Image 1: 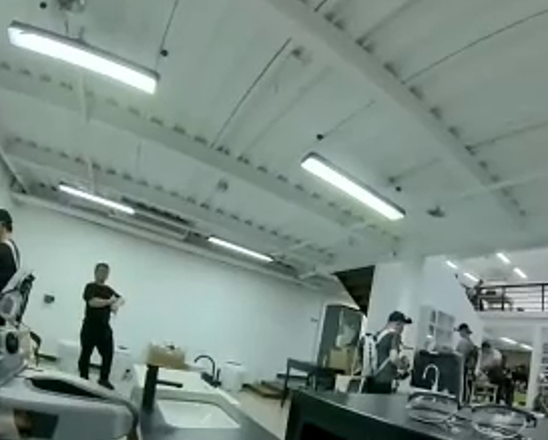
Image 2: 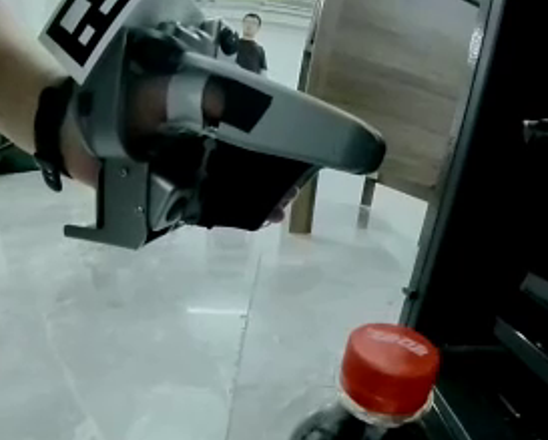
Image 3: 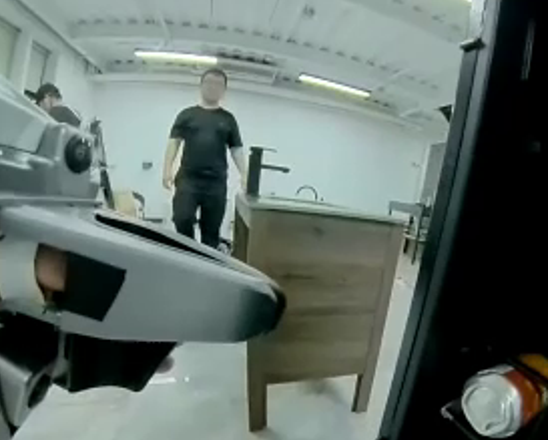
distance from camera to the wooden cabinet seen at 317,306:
0.91 m.
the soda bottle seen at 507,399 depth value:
0.17 m.
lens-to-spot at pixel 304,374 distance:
0.94 m.
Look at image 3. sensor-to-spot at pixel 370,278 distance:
0.94 m.
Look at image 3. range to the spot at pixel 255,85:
5.93 m.
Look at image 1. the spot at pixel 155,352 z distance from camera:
5.48 m.
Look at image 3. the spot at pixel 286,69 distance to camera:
5.53 m.
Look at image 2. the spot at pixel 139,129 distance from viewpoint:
0.14 m.
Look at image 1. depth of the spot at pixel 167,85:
2.88 m.
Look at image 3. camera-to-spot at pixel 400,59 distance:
4.45 m.
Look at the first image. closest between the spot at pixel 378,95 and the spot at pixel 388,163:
The spot at pixel 378,95.
